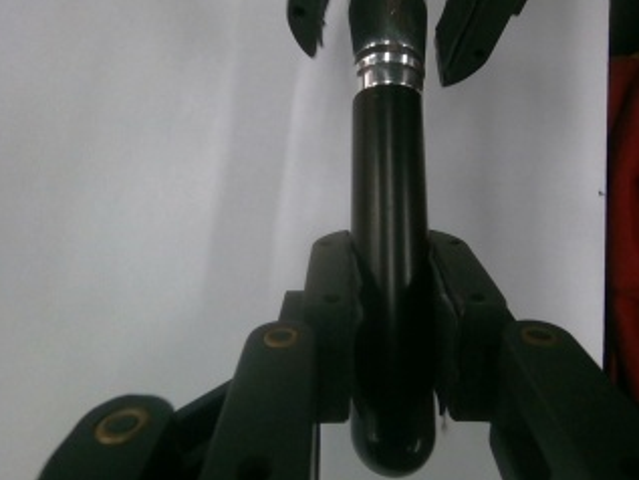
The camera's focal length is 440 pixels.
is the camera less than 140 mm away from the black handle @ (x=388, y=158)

yes

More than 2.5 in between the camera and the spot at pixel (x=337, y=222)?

yes

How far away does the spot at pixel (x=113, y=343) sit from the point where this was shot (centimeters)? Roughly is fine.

13 cm

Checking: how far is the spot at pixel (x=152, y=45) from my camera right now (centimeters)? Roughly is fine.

16 cm

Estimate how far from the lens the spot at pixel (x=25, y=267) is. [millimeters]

134 mm

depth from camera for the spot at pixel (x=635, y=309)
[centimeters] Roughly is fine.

19 cm

